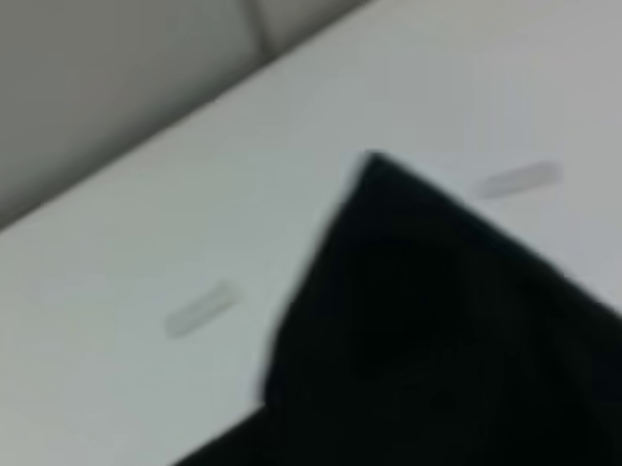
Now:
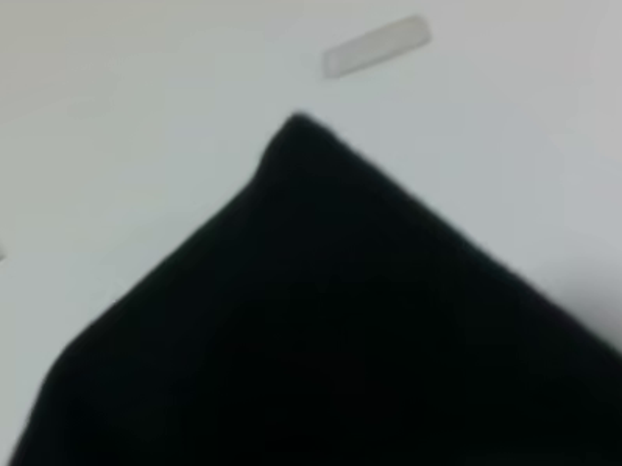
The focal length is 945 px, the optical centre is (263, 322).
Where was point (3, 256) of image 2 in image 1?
[237, 301]
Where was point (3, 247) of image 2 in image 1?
[237, 294]
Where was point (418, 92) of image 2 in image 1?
[546, 213]
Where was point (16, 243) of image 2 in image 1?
[246, 292]
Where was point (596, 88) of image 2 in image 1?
out of view
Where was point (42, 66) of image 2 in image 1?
[269, 176]
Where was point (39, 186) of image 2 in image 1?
[264, 256]
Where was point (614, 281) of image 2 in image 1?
out of view
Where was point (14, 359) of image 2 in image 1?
[242, 365]
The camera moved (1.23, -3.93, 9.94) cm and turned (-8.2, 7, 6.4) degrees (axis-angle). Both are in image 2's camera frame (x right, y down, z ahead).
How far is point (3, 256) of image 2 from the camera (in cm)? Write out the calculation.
Same point in image 1: (237, 301)
Lens distortion: small
Corrected for the turn = (237, 301) rotated by (8.2, -7, -6.4) degrees = (109, 173)
Parallax in x = 109 - 3 = 106 px
Pixels from centre = 109 - 263 = -154 px
Depth = (focal length * move right - pixels from centre * move ahead) / parallax = (945 * 1.23 - (-154) * 9.94) / 106 = (1162.35 - (-1530.76)) / 106 = 2693.11 / 106 = 25.4 cm
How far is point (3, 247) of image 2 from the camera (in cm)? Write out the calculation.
Same point in image 1: (237, 294)
Lens distortion: small
Corrected for the turn = (237, 294) rotated by (8.2, -7, -6.4) degrees = (109, 166)
Parallax in x = 109 - 3 = 106 px
Pixels from centre = 109 - 263 = -154 px
Depth = (focal length * move right - pixels from centre * move ahead) / parallax = (945 * 1.23 - (-154) * 9.94) / 106 = (1162.35 - (-1530.76)) / 106 = 2693.11 / 106 = 25.4 cm
